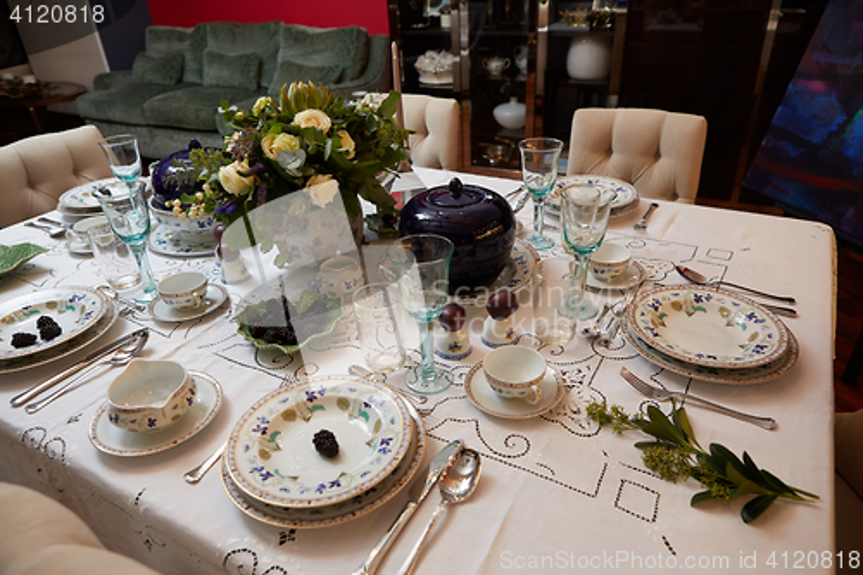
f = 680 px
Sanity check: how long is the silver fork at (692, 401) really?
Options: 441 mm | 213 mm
213 mm
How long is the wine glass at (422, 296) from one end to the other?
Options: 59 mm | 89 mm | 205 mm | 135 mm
205 mm
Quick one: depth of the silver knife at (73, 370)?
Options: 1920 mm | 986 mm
986 mm
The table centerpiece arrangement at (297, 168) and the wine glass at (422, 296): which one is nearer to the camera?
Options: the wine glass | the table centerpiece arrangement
the wine glass
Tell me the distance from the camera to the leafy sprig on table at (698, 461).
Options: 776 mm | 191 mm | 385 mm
776 mm
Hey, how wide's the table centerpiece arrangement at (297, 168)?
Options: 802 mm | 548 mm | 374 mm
374 mm
